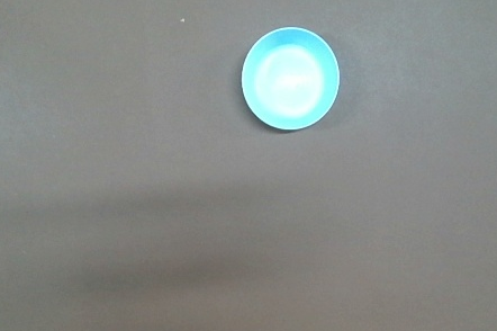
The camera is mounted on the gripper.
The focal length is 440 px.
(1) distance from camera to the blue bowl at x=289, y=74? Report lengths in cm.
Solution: 56.5cm
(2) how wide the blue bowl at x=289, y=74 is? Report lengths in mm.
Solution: 125mm
